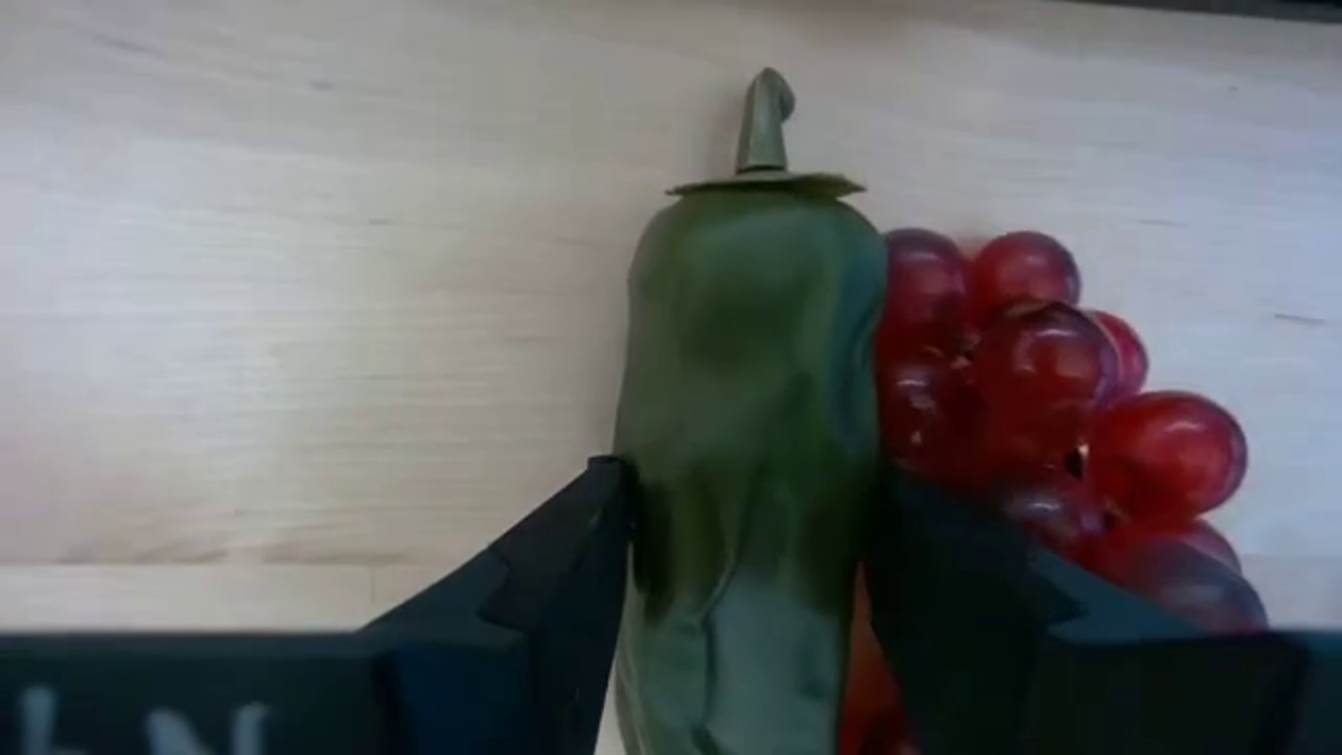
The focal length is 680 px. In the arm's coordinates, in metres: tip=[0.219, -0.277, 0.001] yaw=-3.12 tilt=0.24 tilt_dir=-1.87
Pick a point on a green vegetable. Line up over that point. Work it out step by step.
Green vegetable: pixel (747, 399)
Going straight down, the gripper lands at: (732, 494)
Error right in the picture ≈ -0.003 m
Error up in the picture ≈ 0.019 m
Picture right, in the arm's axes = (cos(yaw), sin(yaw)) = (cos(-3.12), sin(-3.12)) = (-1.000, -0.022)
Picture up, in the arm's axes = (-sin(yaw), cos(yaw)) = (0.022, -1.000)
Move = error right · picture right + error up · picture up = -0.003 · (-1.000, -0.022) + 0.019 · (0.022, -1.000) = (0.003, -0.019) m
Target = tip + move = (0.219, -0.277) + (0.003, -0.019) = (0.222, -0.296) m
Length of the move = √(0.003² + (-0.019)²) = 0.019 m
Lined up before the move (within 0.02 m)? 0.019 < 0.02, so yes
